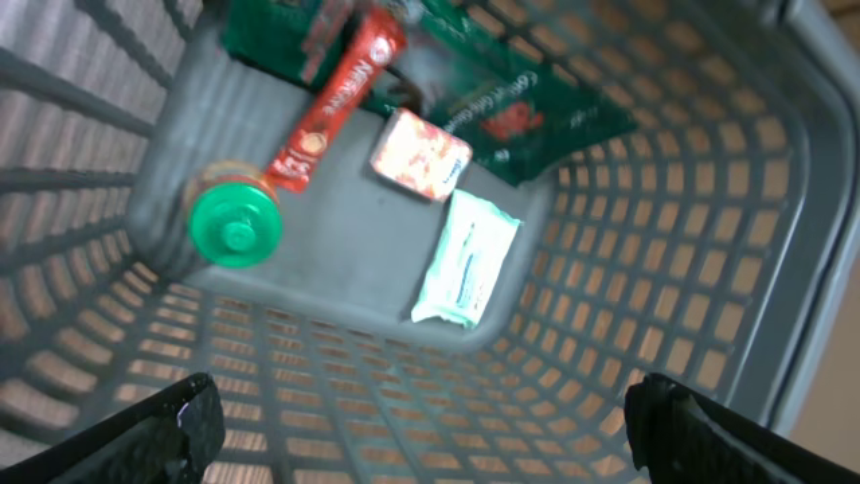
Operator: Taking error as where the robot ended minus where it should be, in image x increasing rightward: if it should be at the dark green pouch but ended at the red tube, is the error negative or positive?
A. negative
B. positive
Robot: A
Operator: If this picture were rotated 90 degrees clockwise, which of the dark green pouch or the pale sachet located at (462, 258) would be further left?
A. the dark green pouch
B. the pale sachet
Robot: B
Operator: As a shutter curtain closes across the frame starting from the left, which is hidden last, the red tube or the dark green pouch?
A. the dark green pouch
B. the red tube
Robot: A
